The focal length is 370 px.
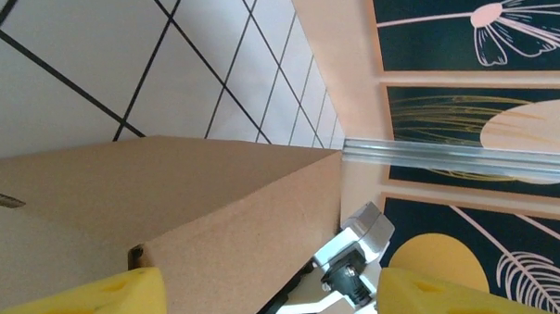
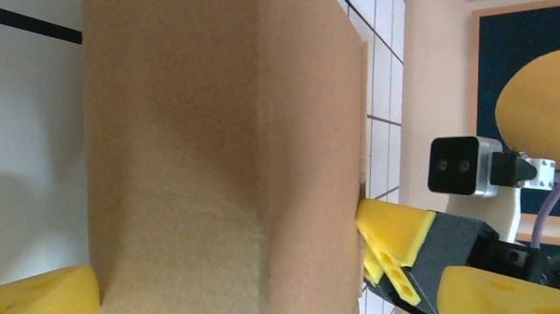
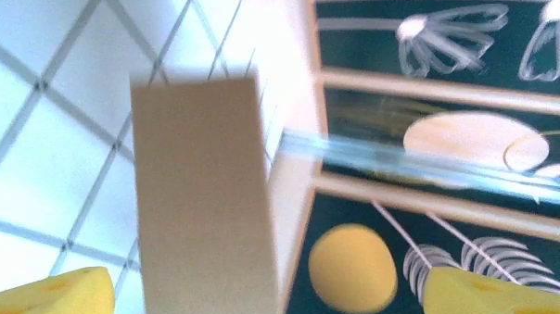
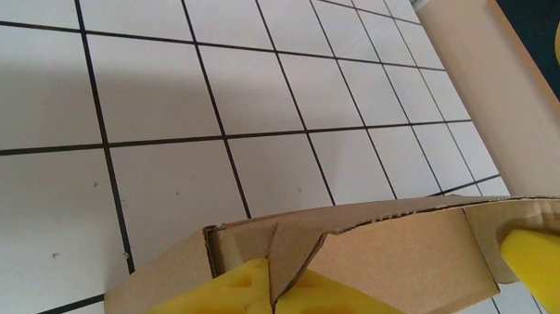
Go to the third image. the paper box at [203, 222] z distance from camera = 14.5 cm
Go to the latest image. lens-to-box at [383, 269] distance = 15.8 cm
